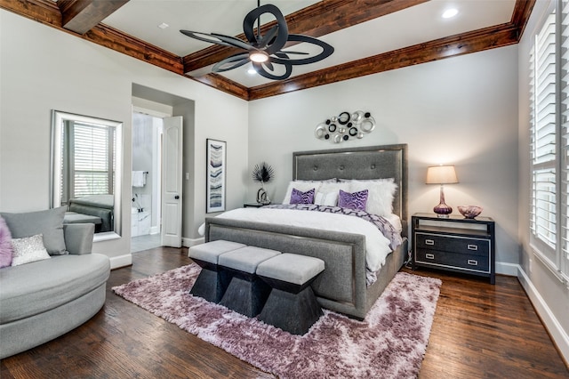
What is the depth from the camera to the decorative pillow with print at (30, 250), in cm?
233.8
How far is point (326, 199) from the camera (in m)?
3.877
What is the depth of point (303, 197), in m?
4.172
